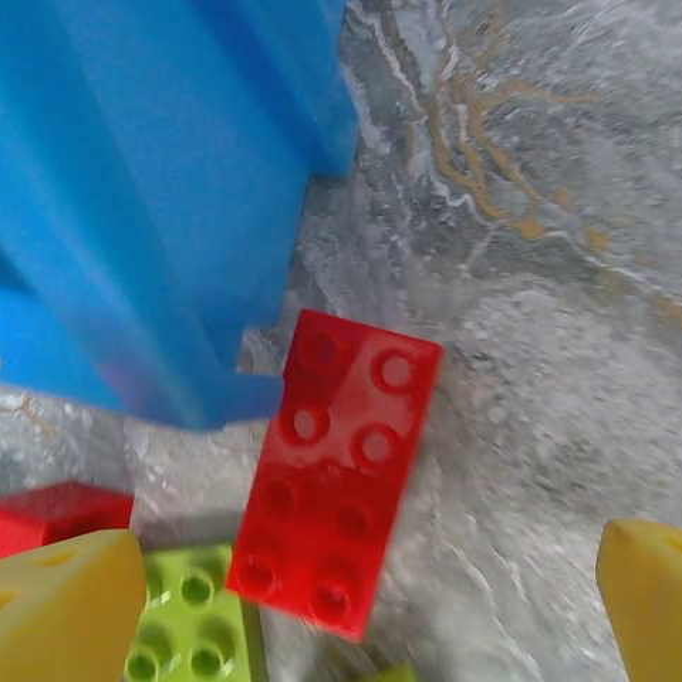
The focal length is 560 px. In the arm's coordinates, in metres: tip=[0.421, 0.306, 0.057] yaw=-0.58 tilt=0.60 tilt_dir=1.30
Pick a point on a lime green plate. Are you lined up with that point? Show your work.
Lime green plate: at (193, 625)
Where the gripper would land if lowered straight down: (390, 526)
Gap right in the image ≈ -0.049 m
Gap up in the image ≈ -0.026 m
Image right, in the arm's axes = (cos(yaw), sin(yaw)) = (cos(-0.58), sin(-0.58)) = (0.836, -0.548)
Image up, in the arm's axes = (-sin(yaw), cos(yaw)) = (0.548, 0.836)
Move = gap right × image right + gap up × image up = -0.049 × (0.836, -0.548) + (-0.026) × (0.548, 0.836) = (-0.055, 0.005) m
Goal = tip + move = (0.421, 0.306) + (-0.055, 0.005) = (0.366, 0.311) m
Distance to move = √((-0.055)² + 0.005²) = 0.055 m
Lined up (within 0.02 m)? 0.055 ≥ 0.02, so no
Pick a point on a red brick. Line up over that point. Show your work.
Red brick: at (336, 471)
Where the gripper would land if lowered straight down: (390, 526)
Gap right in the image ≈ -0.011 m
Gap up in the image ≈ 0.011 m
Image right, in the arm's axes = (cos(yaw), sin(yaw)) = (cos(-0.58), sin(-0.58)) = (0.836, -0.548)
Image up, in the arm's axes = (-sin(yaw), cos(yaw)) = (0.548, 0.836)
Move = gap right × image right + gap up × image up = -0.011 × (0.836, -0.548) + 0.011 × (0.548, 0.836) = (-0.003, 0.015) m
Goal = tip + move = (0.421, 0.306) + (-0.003, 0.015) = (0.418, 0.321) m
Distance to move = √((-0.003)² + 0.015²) = 0.015 m
Already lined up (within 0.02 m)? 0.015 < 0.02, so yes
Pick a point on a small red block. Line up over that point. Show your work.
Small red block: at (43, 519)
Where the gripper would land if lowered straight down: (390, 526)
Gap right in the image ≈ -0.073 m
Gap up in the image ≈ 0.001 m
Image right, in the arm's axes = (cos(yaw), sin(yaw)) = (cos(-0.58), sin(-0.58)) = (0.836, -0.548)
Image up, in the arm's axes = (-sin(yaw), cos(yaw)) = (0.548, 0.836)
Move = gap right × image right + gap up × image up = -0.073 × (0.836, -0.548) + 0.001 × (0.548, 0.836) = (-0.060, 0.041) m
Goal = tip + move = (0.421, 0.306) + (-0.060, 0.041) = (0.361, 0.347) m
Distance to move = √((-0.060)² + 0.041²) = 0.073 m
Already lined up (within 0.02 m)? 0.073 ≥ 0.02, so no
